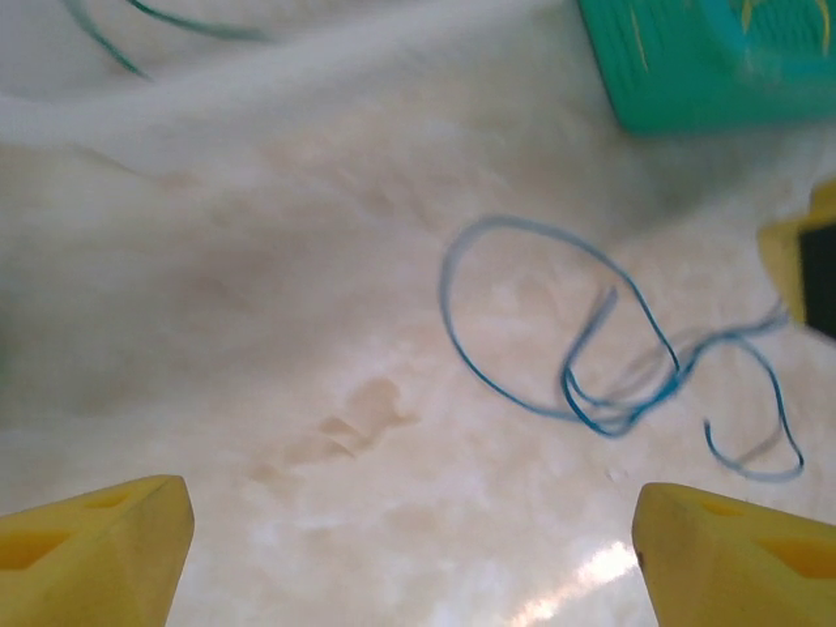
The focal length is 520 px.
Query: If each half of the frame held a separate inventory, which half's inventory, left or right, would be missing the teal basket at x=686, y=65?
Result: left
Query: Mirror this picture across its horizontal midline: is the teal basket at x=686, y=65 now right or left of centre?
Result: right
